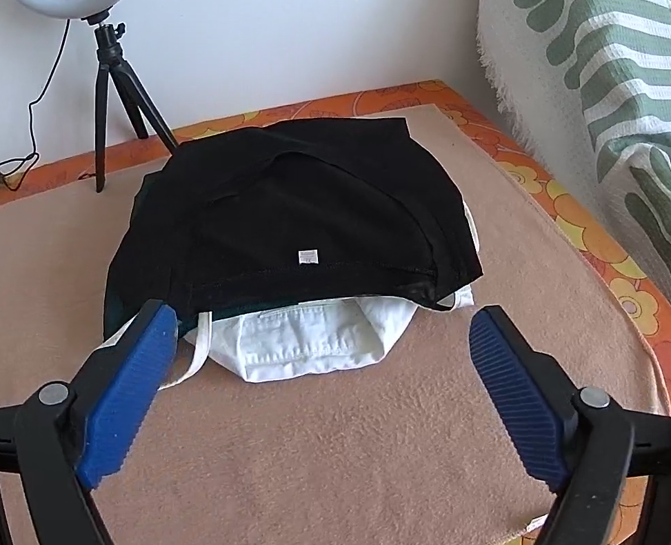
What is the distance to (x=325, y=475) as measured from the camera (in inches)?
9.95

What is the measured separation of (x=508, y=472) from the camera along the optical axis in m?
0.24

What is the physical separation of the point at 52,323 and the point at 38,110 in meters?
0.36

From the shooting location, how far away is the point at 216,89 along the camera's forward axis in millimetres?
555

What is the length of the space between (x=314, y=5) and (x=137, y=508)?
1.970 ft

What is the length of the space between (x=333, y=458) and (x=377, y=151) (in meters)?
0.24

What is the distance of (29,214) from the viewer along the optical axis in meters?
0.46

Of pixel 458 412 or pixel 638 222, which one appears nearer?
pixel 458 412

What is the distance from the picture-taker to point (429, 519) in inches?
8.98

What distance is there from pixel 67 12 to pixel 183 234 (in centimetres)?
31.3

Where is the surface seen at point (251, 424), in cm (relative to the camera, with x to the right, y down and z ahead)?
(-5.6, 10.7, 27.9)

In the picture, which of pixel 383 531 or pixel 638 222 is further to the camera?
pixel 638 222

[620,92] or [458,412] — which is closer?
[458,412]

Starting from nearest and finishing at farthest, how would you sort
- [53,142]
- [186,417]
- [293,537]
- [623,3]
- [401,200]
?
1. [293,537]
2. [186,417]
3. [401,200]
4. [623,3]
5. [53,142]

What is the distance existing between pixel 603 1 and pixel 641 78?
0.342ft

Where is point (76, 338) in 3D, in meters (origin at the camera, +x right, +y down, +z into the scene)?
(-0.229, 0.069, 0.329)

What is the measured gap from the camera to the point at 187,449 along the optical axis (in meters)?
0.27

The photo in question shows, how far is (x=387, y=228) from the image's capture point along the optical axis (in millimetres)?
304

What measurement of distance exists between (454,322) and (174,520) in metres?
0.25

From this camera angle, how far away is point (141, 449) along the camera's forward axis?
264 millimetres

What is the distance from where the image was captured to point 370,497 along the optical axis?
0.792 ft

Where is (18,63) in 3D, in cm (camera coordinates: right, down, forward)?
(-45.2, -27.1, 42.3)

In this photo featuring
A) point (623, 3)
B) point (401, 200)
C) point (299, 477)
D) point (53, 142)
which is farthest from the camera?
point (53, 142)
